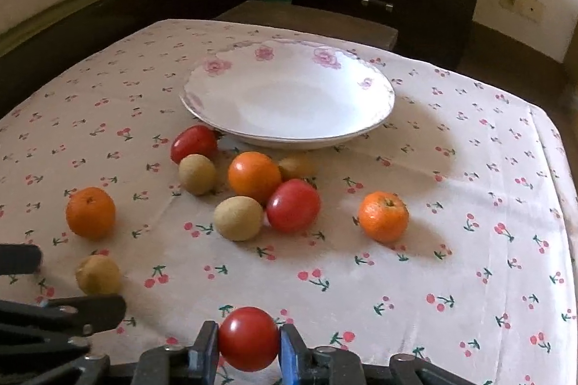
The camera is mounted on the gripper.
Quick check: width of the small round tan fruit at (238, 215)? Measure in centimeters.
It's about 3.0 cm across.
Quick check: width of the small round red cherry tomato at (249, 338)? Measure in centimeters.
It's about 2.5 cm across.
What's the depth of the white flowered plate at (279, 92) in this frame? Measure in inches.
Maybe 12.6 in.
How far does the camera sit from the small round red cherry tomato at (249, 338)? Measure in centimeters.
It's about 13.4 cm away.
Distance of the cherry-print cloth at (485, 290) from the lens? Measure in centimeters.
19.9 cm.
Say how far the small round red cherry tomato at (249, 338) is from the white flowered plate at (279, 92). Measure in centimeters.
It's about 26.2 cm.
